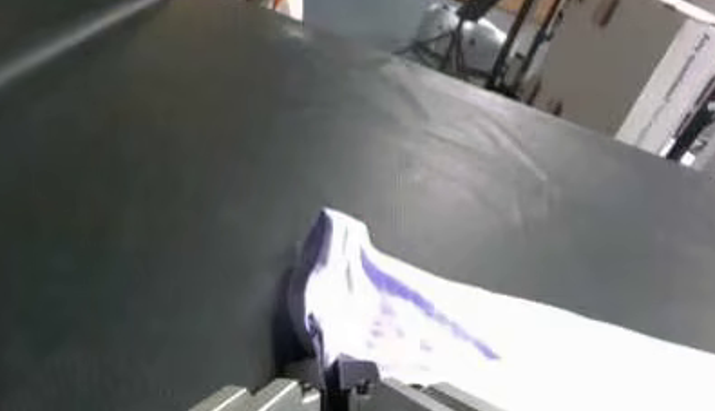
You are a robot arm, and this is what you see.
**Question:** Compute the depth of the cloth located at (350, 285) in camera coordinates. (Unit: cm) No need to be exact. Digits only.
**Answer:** 27

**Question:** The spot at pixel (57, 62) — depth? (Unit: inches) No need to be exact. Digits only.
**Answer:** 14

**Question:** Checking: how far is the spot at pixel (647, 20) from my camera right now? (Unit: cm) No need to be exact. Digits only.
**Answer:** 136

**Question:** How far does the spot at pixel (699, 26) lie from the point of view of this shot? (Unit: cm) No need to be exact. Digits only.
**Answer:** 122

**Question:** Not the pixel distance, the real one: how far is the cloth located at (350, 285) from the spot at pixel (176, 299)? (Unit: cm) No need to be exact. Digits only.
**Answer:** 8

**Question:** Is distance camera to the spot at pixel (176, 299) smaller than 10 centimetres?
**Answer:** No.

